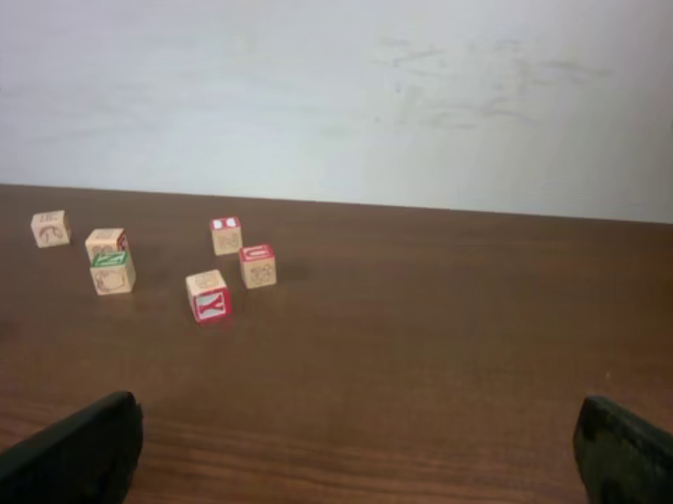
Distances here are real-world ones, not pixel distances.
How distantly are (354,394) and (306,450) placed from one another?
57 mm

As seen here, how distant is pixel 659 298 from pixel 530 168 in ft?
0.723

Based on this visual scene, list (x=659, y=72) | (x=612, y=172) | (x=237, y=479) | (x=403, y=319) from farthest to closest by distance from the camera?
(x=612, y=172) → (x=659, y=72) → (x=403, y=319) → (x=237, y=479)

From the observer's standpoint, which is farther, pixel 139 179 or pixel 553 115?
pixel 139 179

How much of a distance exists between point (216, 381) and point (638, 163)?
1.820 ft

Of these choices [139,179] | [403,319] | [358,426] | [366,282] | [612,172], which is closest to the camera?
[358,426]

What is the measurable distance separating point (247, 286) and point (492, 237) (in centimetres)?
30.2

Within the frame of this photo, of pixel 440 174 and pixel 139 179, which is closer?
pixel 440 174

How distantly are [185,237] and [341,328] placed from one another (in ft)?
0.818

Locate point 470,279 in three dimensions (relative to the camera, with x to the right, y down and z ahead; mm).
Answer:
(140, 28, 468)

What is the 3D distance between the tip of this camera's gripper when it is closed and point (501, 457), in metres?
0.236

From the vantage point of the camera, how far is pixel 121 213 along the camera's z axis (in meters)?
0.600

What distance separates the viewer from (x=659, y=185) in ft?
1.844

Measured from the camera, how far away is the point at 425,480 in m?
0.271

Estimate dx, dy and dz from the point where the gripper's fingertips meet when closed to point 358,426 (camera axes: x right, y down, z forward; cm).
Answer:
(1.1, 8.3, 21.1)

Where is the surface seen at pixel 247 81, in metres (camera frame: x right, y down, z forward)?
(-0.110, -0.213, 0.572)

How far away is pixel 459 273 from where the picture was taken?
476 millimetres

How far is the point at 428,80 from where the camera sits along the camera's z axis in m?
0.541

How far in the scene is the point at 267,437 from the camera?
29.9 centimetres

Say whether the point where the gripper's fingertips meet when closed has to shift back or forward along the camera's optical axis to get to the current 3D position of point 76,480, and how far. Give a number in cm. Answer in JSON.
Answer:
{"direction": "back", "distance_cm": 1.8}

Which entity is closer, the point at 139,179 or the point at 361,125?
the point at 361,125

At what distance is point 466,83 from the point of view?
1.756 ft

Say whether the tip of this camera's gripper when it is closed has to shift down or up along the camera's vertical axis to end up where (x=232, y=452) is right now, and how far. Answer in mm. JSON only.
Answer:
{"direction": "down", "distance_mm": 92}

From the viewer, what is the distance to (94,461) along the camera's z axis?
0.081m

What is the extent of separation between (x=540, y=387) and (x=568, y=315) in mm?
108

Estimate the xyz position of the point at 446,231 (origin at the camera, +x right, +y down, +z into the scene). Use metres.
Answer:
(0.138, -0.025, 0.563)

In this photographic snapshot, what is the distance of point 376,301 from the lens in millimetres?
432
